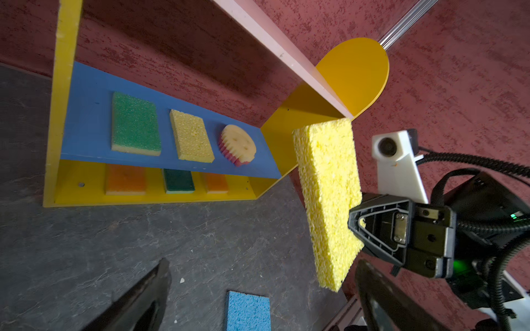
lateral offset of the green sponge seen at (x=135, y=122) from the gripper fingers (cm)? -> My estimate is 21.9 cm to the left.
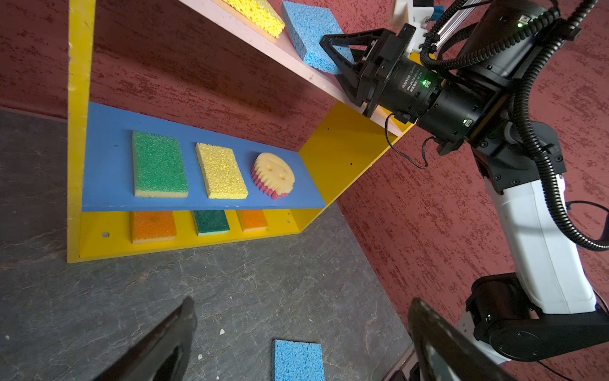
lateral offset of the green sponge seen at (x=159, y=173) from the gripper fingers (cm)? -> My estimate is 21.8 cm to the left.
